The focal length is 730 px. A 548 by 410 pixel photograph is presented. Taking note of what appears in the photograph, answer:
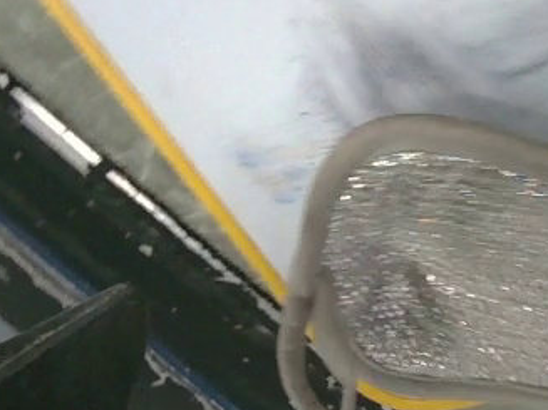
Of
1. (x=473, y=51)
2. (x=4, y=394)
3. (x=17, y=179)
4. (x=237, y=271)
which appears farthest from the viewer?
(x=17, y=179)

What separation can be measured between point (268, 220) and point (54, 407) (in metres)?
0.115

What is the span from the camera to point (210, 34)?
19.4 cm

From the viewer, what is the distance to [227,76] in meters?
0.199

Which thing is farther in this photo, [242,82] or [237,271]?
[237,271]

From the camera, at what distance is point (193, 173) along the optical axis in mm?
224

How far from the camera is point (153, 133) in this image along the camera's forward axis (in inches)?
8.73

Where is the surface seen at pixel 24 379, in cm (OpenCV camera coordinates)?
(-3.3, 2.4, 10.4)

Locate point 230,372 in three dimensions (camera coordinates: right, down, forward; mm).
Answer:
(-15, 63, 277)

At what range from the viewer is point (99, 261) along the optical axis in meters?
0.276

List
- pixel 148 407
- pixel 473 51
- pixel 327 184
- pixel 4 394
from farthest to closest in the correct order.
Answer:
1. pixel 148 407
2. pixel 327 184
3. pixel 473 51
4. pixel 4 394

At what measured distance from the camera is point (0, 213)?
0.932 feet

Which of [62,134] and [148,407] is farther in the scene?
[148,407]

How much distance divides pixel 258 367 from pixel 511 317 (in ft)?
0.353

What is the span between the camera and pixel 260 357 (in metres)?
0.265

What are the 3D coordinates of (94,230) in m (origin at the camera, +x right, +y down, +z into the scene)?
(-0.062, 0.009, 0.268)

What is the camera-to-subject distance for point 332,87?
184 mm

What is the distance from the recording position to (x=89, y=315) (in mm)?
127

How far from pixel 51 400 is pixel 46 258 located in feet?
0.602

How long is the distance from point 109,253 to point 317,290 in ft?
0.311

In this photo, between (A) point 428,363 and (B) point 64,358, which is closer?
(B) point 64,358

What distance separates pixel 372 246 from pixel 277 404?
0.342 feet

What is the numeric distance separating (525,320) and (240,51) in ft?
0.345
